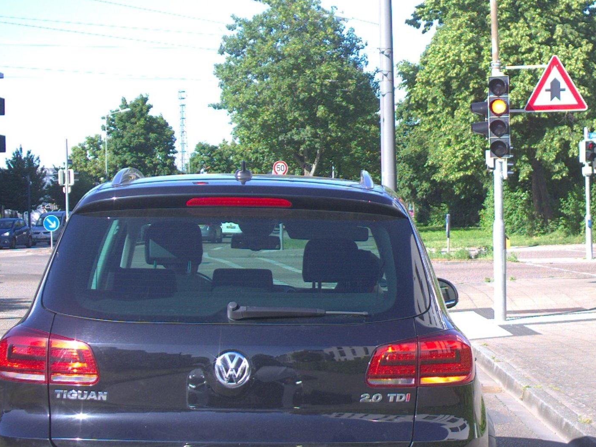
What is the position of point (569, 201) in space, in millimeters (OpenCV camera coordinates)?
(10619, -850, 57214)

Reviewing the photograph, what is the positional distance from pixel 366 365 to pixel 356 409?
143mm

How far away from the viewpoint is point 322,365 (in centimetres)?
467

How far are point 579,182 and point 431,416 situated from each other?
161ft

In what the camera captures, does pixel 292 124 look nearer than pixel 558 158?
No

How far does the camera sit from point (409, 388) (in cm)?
476

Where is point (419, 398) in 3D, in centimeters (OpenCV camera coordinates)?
(40, 57, 480)

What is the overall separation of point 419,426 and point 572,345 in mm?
10992

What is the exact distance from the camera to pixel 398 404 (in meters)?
4.72

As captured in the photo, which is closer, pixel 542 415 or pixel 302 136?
pixel 542 415

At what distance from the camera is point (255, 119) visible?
67.3 meters

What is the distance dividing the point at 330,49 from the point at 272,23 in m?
4.10

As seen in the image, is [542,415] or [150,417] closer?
[150,417]

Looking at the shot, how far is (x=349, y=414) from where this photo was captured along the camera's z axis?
4680mm

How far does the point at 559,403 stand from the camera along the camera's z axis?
11.2m

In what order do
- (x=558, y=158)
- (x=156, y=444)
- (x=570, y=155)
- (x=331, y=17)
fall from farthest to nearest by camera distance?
(x=331, y=17) → (x=570, y=155) → (x=558, y=158) → (x=156, y=444)

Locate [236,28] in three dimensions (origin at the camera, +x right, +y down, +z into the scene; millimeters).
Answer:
(-2897, -9152, 69249)

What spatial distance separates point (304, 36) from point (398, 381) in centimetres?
6405

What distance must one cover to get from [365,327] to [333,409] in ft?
1.00

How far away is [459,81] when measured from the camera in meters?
51.4

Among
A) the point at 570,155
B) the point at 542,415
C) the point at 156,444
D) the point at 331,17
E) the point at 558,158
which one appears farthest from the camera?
the point at 331,17

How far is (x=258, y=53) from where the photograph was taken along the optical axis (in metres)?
68.8

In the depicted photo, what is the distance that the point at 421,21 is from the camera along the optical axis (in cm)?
5262
